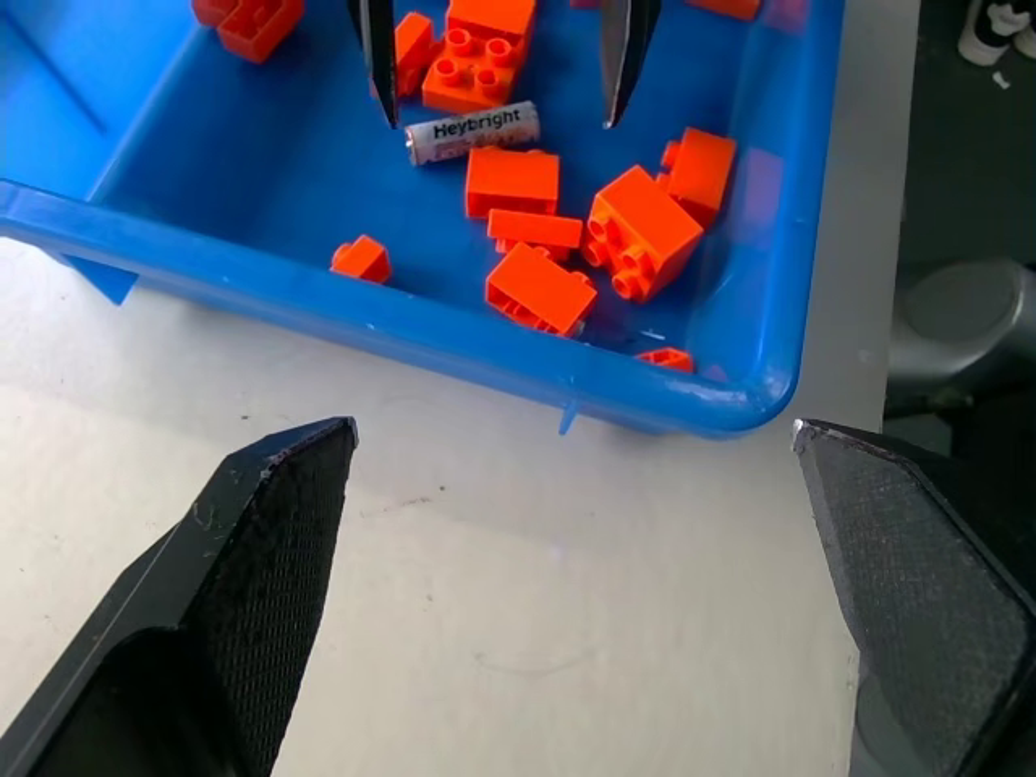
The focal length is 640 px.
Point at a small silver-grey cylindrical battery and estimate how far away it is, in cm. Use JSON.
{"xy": [433, 141], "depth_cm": 21.8}
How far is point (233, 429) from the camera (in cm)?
19.6
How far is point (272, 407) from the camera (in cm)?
19.9
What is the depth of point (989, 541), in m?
0.062
